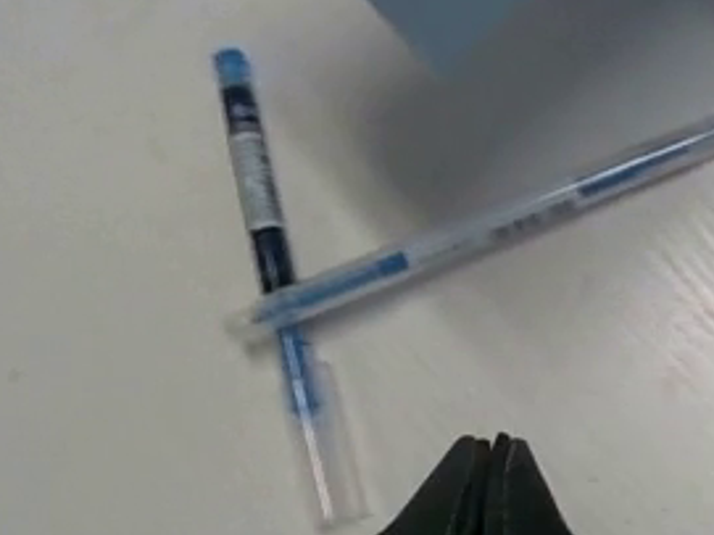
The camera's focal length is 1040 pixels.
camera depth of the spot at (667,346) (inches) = 10.1
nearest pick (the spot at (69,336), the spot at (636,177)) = spot at (636,177)
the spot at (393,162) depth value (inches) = 11.7
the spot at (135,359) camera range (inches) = 12.3
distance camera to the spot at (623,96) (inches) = 10.9
